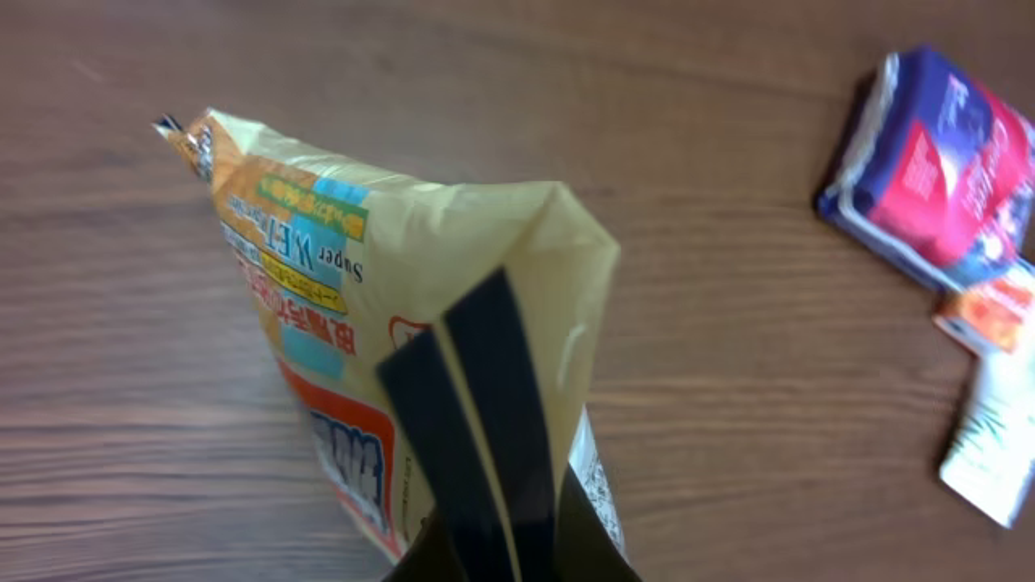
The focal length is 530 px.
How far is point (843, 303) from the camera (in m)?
0.374
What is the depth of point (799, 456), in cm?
34.7
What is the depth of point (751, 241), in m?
0.357
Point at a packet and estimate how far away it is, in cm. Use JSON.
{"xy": [929, 193], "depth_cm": 33.1}
